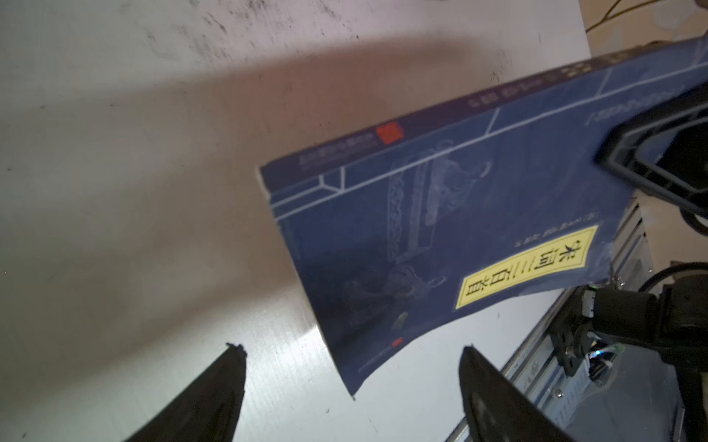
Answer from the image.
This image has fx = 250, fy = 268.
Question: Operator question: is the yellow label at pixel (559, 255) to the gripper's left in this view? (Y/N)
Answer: N

